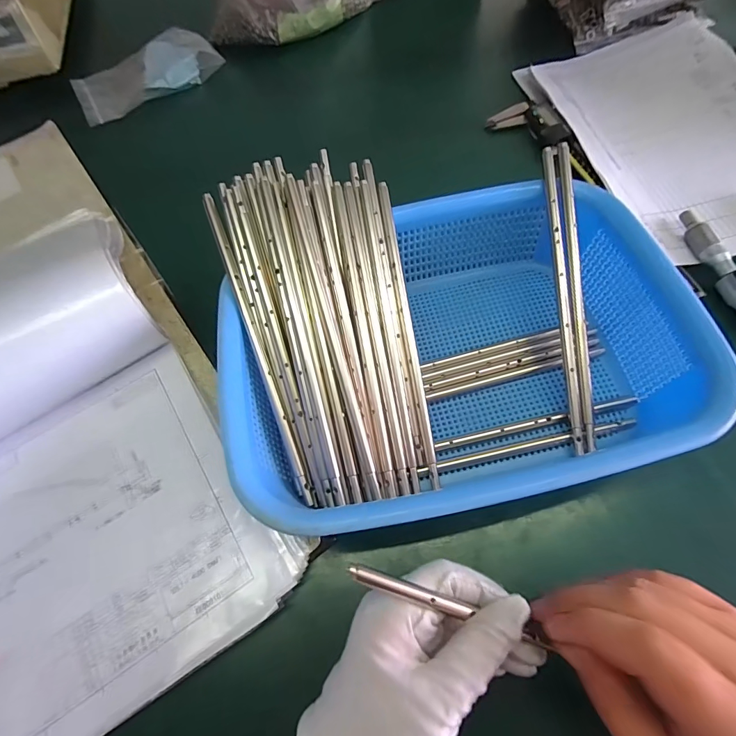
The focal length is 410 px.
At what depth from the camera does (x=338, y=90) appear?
64.9cm

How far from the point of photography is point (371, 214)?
291mm

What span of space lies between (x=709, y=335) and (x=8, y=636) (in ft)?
1.48

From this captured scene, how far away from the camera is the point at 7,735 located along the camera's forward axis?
0.720ft

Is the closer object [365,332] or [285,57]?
[365,332]

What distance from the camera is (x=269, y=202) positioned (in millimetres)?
272

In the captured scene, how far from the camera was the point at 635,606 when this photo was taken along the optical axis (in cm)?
16.9

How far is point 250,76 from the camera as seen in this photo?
556mm

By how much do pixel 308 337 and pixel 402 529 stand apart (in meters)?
0.14

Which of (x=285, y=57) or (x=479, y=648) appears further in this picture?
(x=285, y=57)

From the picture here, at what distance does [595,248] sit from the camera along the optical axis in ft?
1.00

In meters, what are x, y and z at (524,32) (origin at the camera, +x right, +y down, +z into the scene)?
(0.233, -0.501, 0.609)

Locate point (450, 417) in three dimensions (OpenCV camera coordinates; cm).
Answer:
(6.0, 3.6, 29.8)

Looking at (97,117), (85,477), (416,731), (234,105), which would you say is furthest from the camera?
(234,105)

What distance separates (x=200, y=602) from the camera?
0.25 meters

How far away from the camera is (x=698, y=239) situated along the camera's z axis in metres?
0.34

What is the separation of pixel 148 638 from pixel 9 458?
170 mm

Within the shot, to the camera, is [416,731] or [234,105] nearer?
[416,731]

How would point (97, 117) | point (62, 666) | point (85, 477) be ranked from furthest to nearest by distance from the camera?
1. point (97, 117)
2. point (85, 477)
3. point (62, 666)

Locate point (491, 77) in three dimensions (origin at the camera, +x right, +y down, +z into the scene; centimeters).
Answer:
(20.0, -47.1, 66.2)

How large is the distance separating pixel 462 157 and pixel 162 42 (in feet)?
1.61

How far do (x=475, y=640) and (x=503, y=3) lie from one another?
0.79m

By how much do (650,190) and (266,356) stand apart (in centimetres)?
38.1
